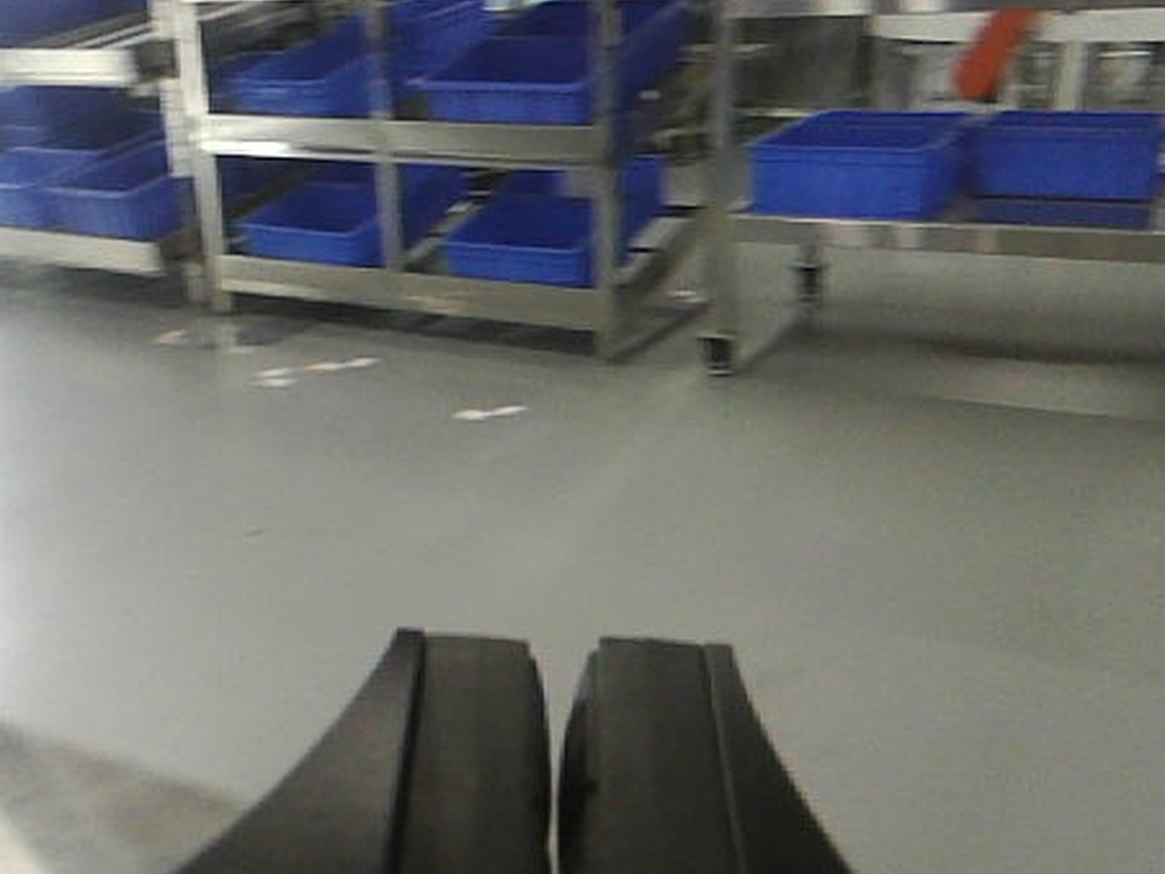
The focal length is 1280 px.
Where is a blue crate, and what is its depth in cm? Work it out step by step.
Location: (856, 166)
Endpoints: (750, 161), (962, 167)
Apparent size = √((962 − 750)² + (167 − 161)²) = 212 px
Actual size ≈ 44.5 cm
Distance from the camera = focal length × actual size / apparent size = 1280 × 44.5 / 212 = 268.7 cm
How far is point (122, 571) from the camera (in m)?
2.145
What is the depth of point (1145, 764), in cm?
154.2
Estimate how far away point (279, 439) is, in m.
2.640
